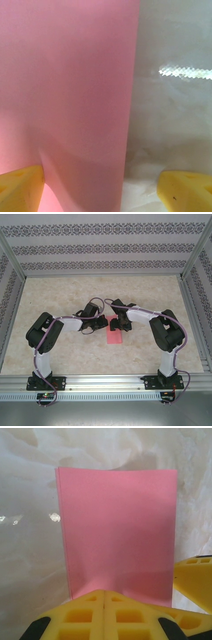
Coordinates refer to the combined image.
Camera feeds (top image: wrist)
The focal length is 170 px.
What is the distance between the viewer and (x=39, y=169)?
0.089 m

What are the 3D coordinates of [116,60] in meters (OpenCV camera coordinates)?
(0.004, -0.018, 0.067)

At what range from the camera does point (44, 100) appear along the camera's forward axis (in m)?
0.077

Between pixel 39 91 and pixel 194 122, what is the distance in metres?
0.068

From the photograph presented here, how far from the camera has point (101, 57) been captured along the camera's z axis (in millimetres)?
67

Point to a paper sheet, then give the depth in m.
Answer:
(51, 88), 0.075 m

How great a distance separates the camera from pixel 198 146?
76 mm

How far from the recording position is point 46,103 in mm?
77

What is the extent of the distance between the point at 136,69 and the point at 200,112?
3.2 centimetres

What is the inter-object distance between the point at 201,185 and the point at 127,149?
32mm

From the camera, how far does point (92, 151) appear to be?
0.263 ft

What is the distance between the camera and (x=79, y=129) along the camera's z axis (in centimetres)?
7.8

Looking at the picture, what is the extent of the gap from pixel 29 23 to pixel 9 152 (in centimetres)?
6.2

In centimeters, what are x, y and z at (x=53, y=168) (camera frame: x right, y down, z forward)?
(-2.7, 3.2, 8.7)

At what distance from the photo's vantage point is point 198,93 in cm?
6.9
